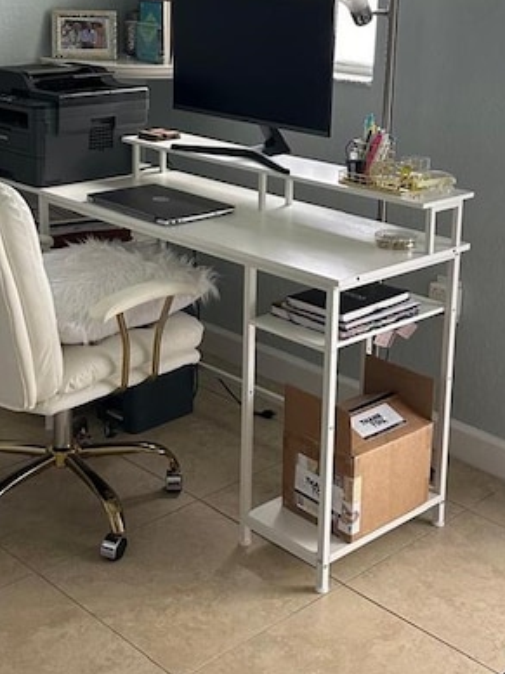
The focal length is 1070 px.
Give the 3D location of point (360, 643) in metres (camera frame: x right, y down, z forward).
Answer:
(0.22, 0.63, 2.33)

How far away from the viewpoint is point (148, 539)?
268 centimetres

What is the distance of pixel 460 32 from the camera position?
2.77 m

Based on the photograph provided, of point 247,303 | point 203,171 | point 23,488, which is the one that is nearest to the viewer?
point 247,303

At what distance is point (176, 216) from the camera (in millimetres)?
2656

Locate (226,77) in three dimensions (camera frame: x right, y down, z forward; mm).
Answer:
(-70, -700, 2830)

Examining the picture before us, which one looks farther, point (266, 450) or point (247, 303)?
point (266, 450)

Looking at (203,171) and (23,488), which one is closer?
(23,488)

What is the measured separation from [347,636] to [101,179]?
1.50m

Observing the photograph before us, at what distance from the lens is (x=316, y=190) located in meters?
3.22

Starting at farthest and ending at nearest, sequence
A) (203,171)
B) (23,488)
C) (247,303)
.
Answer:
(203,171) → (23,488) → (247,303)

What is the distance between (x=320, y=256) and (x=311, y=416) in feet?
1.23

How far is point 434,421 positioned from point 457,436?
12.9 inches

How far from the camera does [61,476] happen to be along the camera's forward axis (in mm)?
2970

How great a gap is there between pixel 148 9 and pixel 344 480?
178 cm

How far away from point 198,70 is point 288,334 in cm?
91

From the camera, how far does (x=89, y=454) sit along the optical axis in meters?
2.82

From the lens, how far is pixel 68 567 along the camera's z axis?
8.37ft

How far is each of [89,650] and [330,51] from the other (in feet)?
4.76

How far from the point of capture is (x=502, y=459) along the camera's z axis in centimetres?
300

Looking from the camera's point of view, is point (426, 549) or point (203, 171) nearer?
point (426, 549)

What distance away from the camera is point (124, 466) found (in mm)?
3047

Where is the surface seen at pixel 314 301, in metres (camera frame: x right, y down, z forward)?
(0.15, -0.09, 2.54)
